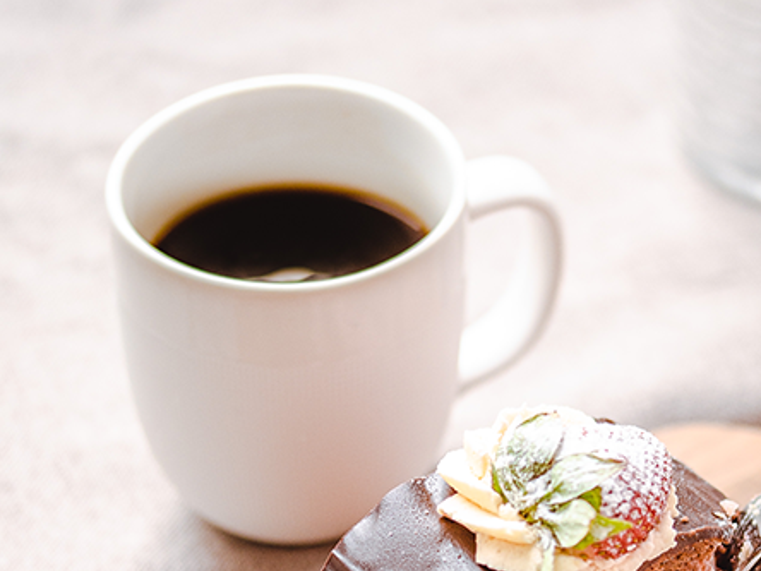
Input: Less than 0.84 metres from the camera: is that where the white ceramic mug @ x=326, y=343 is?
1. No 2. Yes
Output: 2.
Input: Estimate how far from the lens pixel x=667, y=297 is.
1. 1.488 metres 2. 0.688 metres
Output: 2.
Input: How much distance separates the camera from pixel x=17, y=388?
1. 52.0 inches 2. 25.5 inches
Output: 2.
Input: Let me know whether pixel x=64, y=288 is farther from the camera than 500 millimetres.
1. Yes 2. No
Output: 1.
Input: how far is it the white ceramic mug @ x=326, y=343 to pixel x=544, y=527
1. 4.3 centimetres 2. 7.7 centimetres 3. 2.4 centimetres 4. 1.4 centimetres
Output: 2.
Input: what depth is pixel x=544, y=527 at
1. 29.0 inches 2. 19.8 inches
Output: 2.
